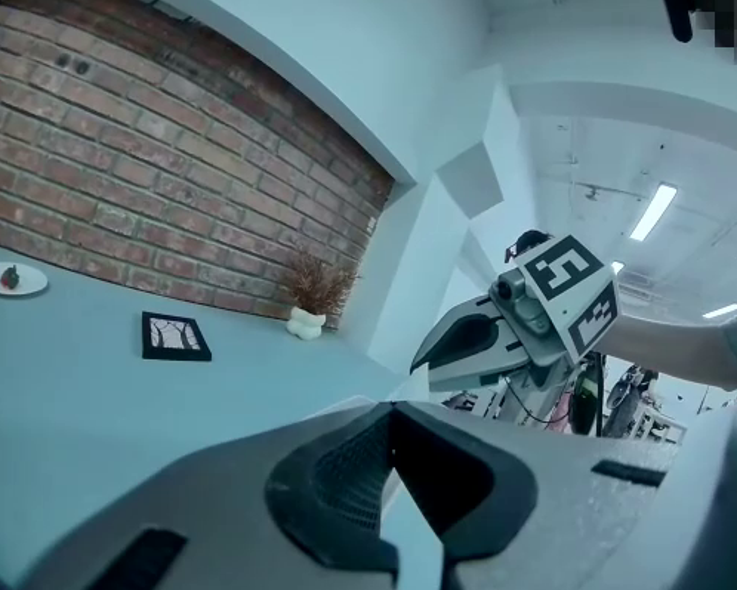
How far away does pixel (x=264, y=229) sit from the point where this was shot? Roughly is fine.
62 centimeters.

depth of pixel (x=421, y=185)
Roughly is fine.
81 centimeters.

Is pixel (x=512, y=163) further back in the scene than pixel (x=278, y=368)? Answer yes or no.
Yes.

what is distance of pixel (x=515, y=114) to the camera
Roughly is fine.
83 centimeters.

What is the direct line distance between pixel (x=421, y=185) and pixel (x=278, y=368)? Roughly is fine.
79 centimeters.

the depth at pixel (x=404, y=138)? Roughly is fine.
70 centimeters.

